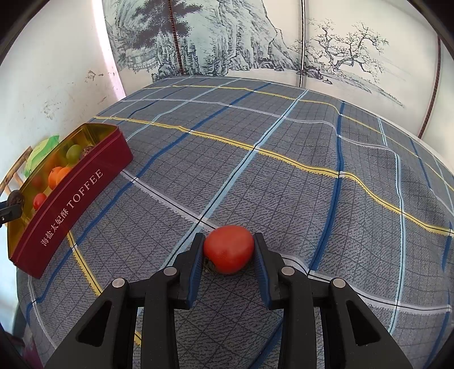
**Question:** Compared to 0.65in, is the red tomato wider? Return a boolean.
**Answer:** True

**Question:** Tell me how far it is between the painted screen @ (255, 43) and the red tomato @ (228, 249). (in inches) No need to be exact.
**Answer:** distance from the painted screen to the red tomato is roughly 25in

